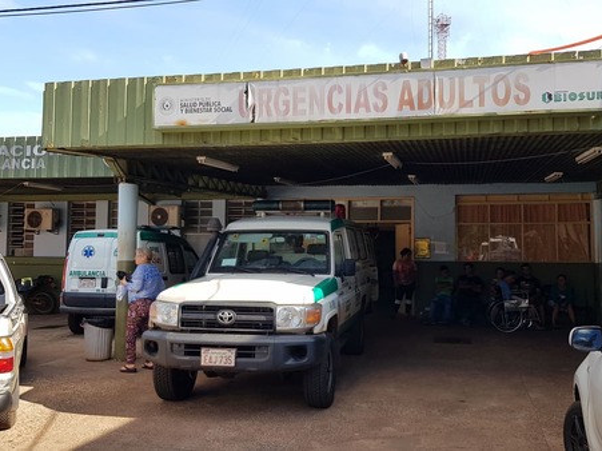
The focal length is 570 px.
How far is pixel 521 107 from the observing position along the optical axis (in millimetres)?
6478

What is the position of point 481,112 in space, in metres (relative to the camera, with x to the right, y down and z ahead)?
(2.11, -1.32, 6.61)

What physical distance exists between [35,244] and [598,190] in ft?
48.9

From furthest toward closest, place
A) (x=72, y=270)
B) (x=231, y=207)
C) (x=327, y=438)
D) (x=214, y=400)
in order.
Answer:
(x=231, y=207) > (x=72, y=270) > (x=214, y=400) > (x=327, y=438)

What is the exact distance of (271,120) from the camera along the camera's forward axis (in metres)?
7.33

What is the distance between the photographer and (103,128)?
8081 mm

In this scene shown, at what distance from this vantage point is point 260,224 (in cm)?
772

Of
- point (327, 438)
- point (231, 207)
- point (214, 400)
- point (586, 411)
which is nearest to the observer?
point (586, 411)

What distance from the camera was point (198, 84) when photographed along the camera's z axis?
25.0 ft

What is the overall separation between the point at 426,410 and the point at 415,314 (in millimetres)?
7611

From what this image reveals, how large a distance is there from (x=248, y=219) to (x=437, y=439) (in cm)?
388

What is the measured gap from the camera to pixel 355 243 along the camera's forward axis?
9.09 m

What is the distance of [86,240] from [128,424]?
629 centimetres

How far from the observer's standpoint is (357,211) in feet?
47.2

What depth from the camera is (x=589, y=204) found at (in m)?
12.9

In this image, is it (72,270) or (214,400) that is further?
(72,270)

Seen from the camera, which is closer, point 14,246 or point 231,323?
point 231,323

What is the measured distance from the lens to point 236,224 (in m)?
7.82

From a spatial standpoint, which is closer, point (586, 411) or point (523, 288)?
point (586, 411)

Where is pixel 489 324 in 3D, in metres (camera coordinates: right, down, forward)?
(4.23, 2.24, 12.70)

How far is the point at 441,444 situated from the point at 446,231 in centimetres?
879

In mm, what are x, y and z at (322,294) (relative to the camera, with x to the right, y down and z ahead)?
(233, 743, 6195)

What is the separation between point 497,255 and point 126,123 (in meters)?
9.11
